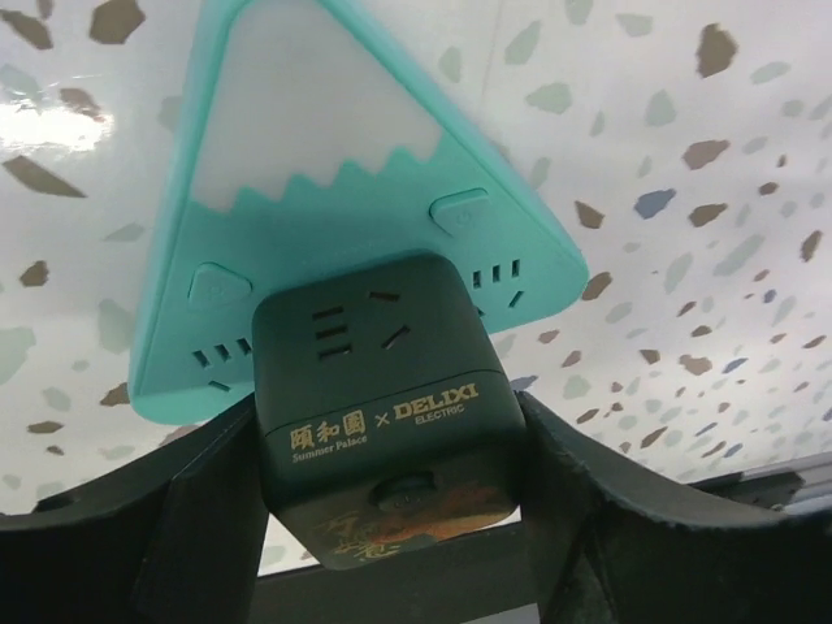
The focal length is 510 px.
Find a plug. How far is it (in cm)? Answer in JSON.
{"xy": [384, 377], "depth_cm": 11.5}
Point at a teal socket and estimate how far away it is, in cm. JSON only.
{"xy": [326, 248], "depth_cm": 12.9}
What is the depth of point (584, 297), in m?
0.228
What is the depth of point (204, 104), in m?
0.102
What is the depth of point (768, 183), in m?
0.222
